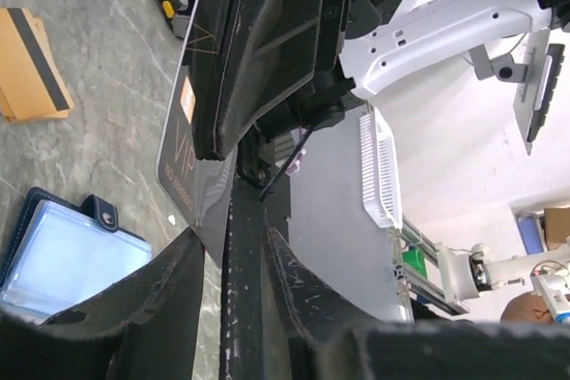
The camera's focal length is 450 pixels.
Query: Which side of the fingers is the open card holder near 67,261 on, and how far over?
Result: 11.9 centimetres left.
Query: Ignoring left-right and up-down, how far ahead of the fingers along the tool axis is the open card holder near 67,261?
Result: 6.8 centimetres.
